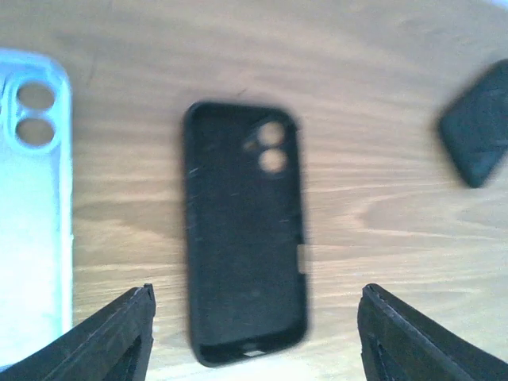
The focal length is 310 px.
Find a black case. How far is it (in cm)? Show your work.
Pixel: (248, 293)
Opposite edges: (240, 105), (249, 356)
Apparent size = √((249 − 240)² + (356 − 105)²) = 251 px
Physical size ≈ 16.2 cm
Depth = focal length × physical size ÷ apparent size = 310 × 16.2 ÷ 251 = 20.0 cm
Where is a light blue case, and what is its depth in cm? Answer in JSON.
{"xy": [36, 174], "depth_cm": 15.6}
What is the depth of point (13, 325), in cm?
14.6
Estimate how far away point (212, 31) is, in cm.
21.0
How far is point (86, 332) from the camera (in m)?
0.066
